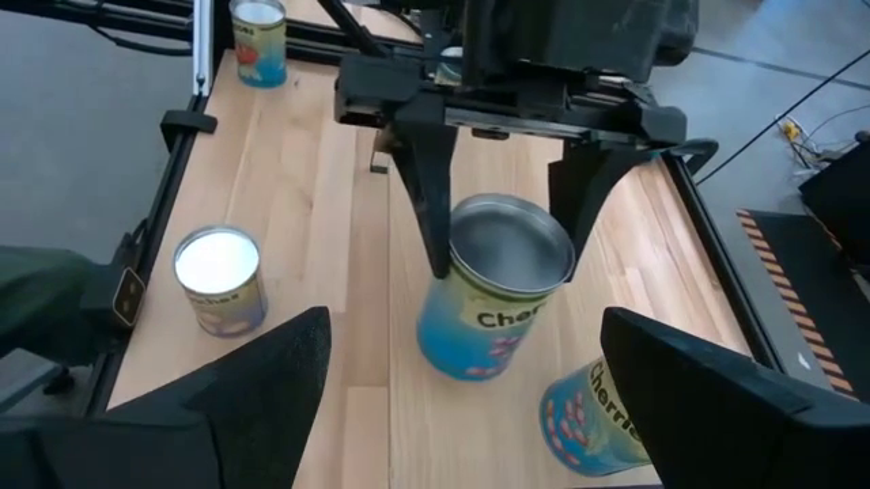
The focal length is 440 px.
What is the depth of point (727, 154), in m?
2.434
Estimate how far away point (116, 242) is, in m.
1.282
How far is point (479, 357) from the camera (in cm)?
25.9
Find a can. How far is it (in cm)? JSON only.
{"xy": [511, 246], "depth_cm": 22.9}
